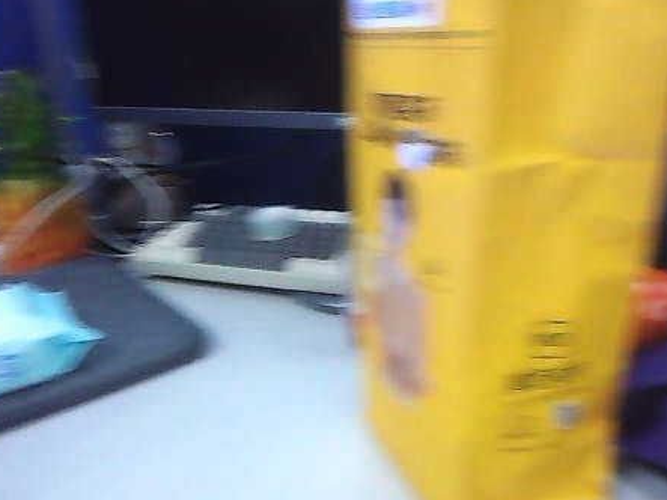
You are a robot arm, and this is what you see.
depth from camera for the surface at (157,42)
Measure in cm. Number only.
71.9
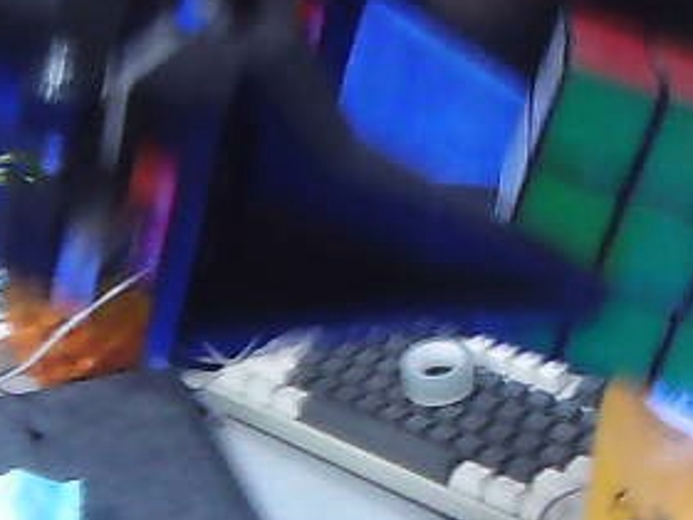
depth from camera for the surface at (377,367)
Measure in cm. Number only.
74.9
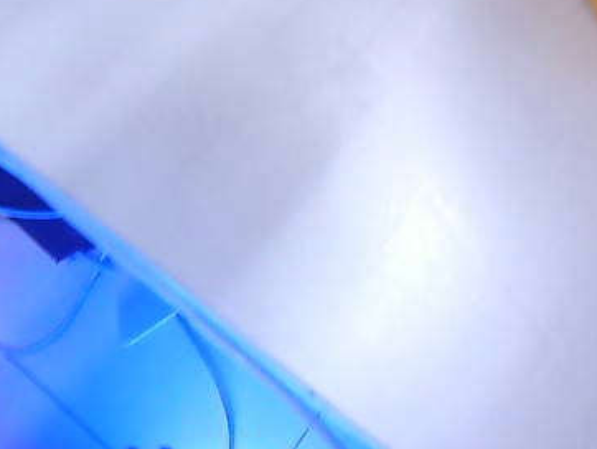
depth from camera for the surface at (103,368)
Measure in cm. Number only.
105.9
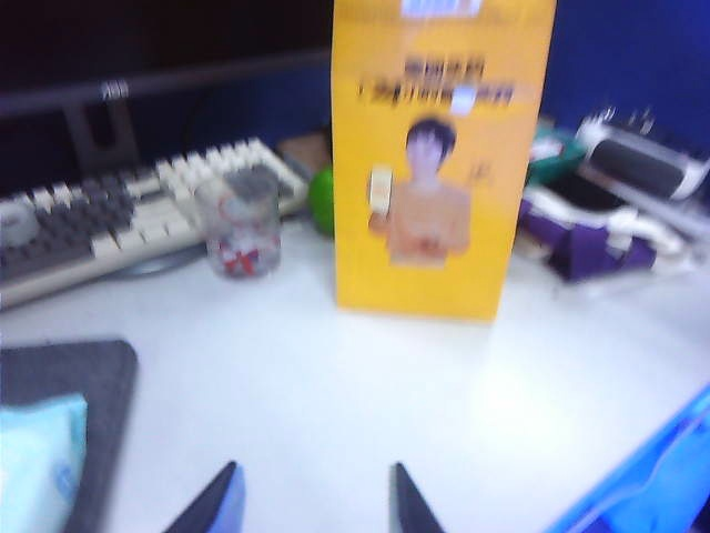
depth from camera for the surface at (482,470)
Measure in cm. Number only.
34.3
